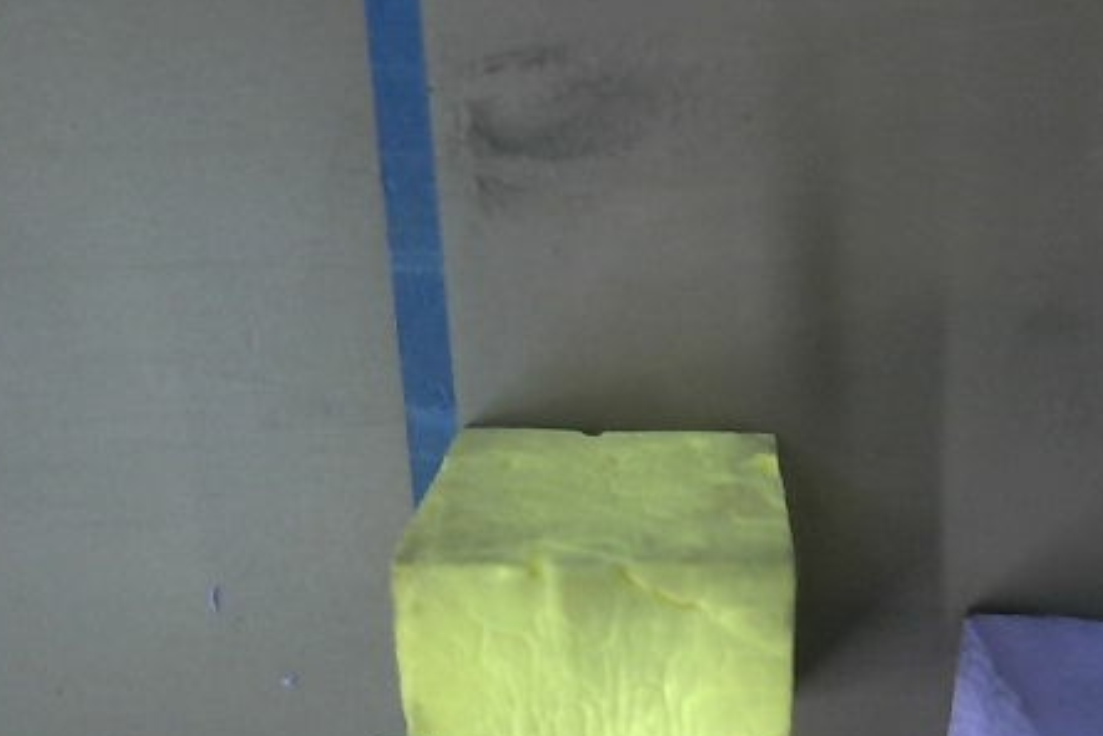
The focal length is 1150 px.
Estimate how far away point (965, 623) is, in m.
0.228
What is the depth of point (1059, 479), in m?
0.223
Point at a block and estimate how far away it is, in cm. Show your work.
Location: (596, 583)
Endpoints: (399, 672), (790, 666)
Size in pixels = sqrt((790 - 399)**2 + (672 - 666)**2) = 391 px
Real size ~ 5.8 cm
Depth = focal length * real size / size in pixels = 1150 * 5.8 / 391 = 17.1 cm
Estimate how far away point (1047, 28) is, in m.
0.202
